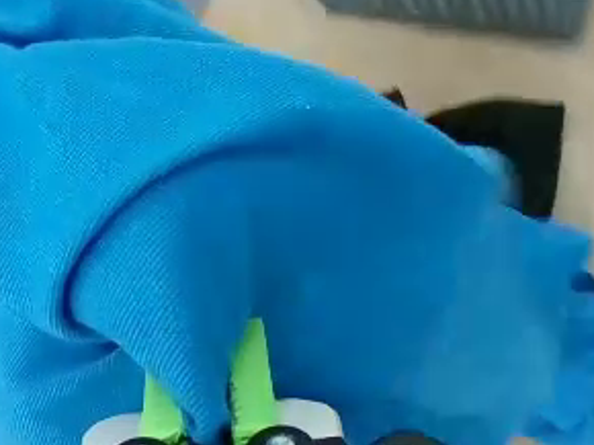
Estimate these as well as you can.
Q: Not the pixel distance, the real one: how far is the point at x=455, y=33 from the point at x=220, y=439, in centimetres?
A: approx 66.5 cm
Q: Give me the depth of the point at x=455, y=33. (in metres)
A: About 0.719 m.
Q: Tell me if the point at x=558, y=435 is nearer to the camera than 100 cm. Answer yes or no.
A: Yes
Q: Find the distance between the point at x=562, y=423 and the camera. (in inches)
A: Roughly 23.4 in.
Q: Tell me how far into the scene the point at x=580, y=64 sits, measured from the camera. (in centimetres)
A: Around 67.2 cm.
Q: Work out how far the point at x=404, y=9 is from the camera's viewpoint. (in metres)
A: I'd say 0.711 m.
